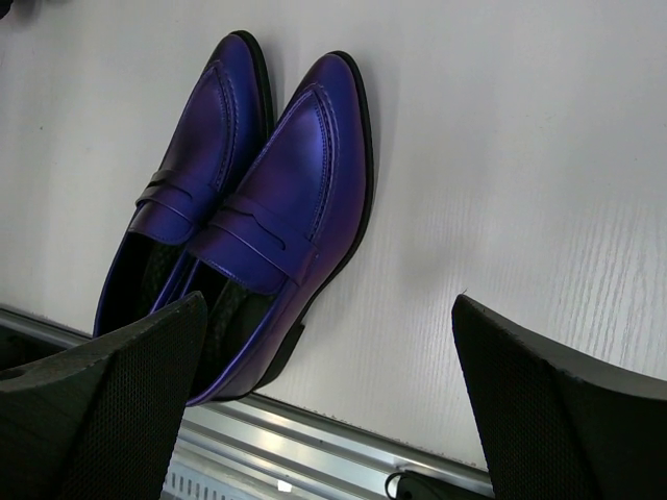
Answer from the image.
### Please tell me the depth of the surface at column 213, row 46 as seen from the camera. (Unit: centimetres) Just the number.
39.6

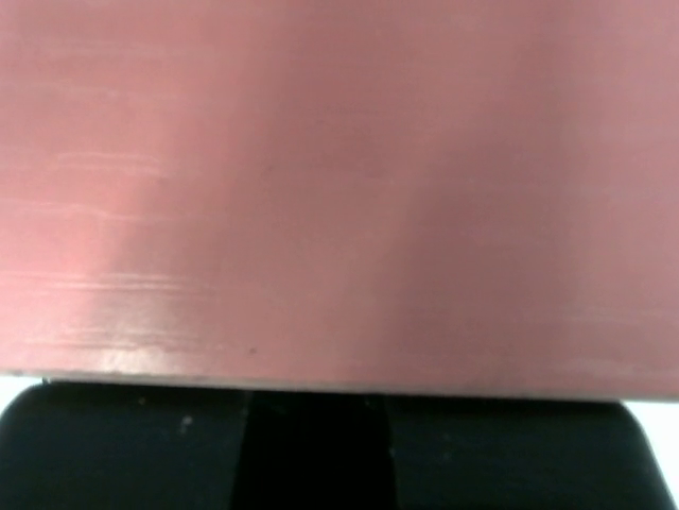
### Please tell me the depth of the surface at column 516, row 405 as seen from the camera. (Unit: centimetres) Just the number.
3.4

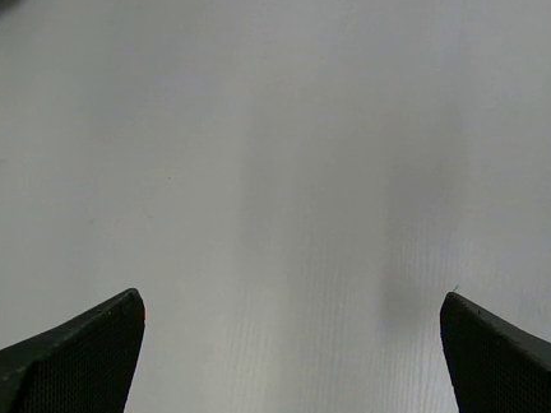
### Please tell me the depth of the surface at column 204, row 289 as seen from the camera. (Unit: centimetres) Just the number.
40.6

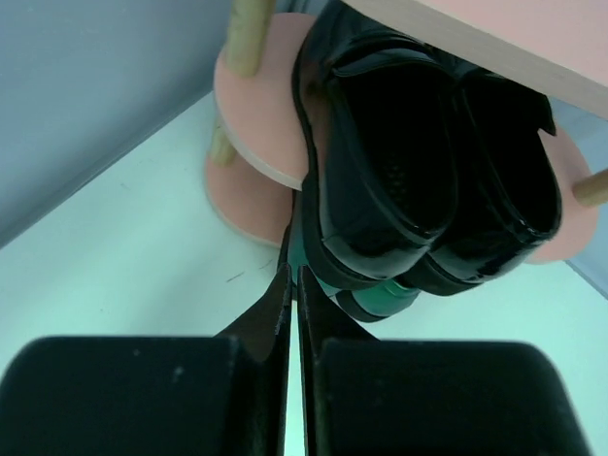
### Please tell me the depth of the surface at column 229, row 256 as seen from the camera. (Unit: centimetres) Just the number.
46.0

